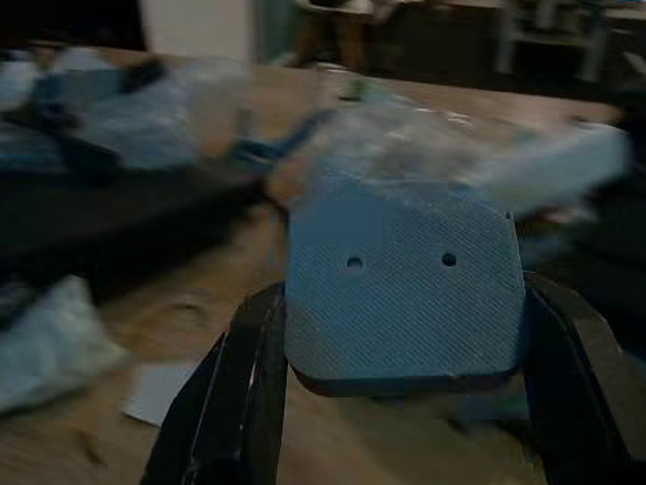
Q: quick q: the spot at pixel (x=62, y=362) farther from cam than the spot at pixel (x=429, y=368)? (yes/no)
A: Yes
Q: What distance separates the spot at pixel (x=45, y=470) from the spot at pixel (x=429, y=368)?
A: approx 0.171 m
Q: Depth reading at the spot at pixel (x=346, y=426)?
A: Estimated at 0.219 m.
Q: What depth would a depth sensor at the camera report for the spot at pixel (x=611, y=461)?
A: I'd estimate 0.066 m.
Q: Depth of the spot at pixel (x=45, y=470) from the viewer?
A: 0.207 m.
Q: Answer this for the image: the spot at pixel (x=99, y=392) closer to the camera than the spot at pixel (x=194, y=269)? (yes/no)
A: Yes
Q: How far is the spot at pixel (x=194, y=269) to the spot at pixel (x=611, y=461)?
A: Straight line: 0.259 m.
